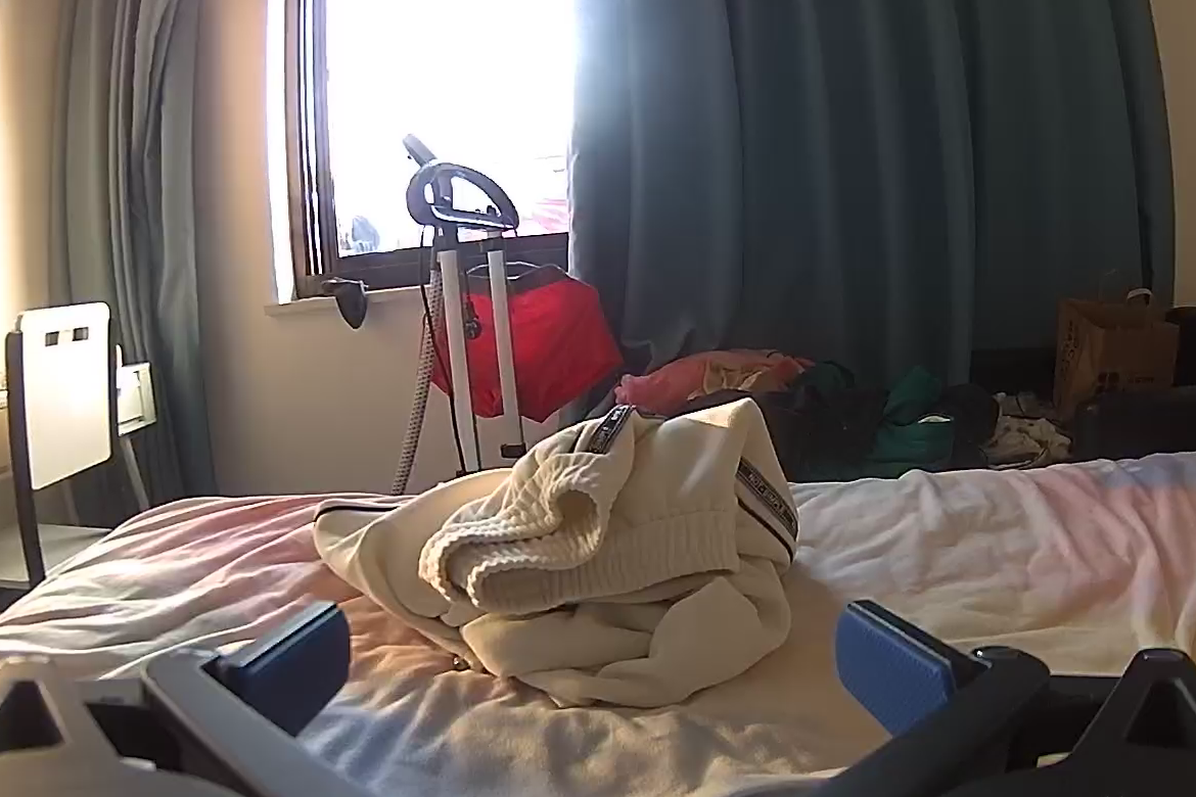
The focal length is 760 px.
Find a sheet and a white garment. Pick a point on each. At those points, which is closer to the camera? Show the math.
Sheet: pixel (1050, 580), depth ≈ 51.2 cm
White garment: pixel (618, 567), depth ≈ 46.0 cm
Depths: 46.0 < 51.2
Answer: white garment
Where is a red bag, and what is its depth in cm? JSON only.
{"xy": [567, 349], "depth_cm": 144.9}
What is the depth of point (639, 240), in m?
1.650
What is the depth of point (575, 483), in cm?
44.4
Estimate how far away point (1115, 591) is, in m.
0.475
